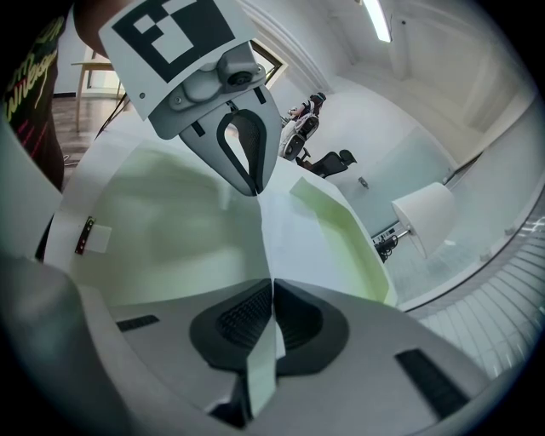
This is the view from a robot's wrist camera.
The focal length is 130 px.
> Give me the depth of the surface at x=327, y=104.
217.7 cm
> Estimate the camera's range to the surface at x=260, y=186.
14.7 cm
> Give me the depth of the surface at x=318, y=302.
6.5 cm
